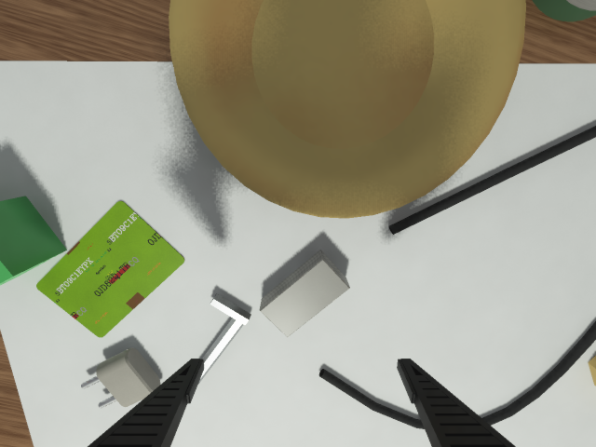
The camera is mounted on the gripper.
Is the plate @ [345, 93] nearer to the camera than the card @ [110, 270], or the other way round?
The plate is the nearer one.
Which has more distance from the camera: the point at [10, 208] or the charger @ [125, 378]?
The farther one is the charger @ [125, 378].
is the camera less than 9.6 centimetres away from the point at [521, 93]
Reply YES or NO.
NO
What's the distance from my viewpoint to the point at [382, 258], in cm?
Estimated at 20.1 centimetres.
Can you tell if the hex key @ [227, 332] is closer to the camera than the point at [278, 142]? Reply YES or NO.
NO
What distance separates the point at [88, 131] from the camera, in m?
Its depth is about 0.177 metres.
